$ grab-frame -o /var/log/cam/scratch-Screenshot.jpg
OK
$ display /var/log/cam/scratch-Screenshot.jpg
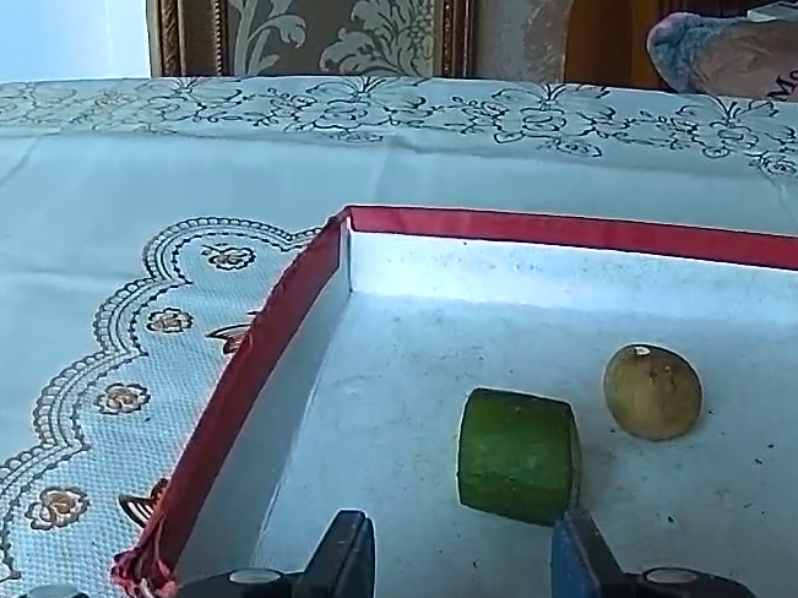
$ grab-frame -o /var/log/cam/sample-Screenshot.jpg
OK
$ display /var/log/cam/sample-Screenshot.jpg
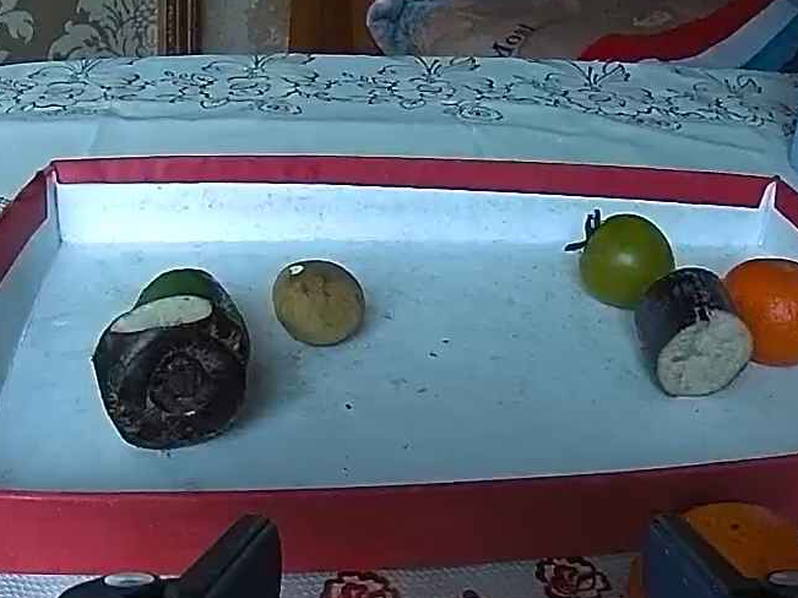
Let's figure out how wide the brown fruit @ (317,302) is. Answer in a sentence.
The span of the brown fruit @ (317,302) from edge to edge is 0.030 m.
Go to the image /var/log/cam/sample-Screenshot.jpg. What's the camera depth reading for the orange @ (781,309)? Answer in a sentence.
Along the camera's viewing axis, the orange @ (781,309) is 0.303 m out.
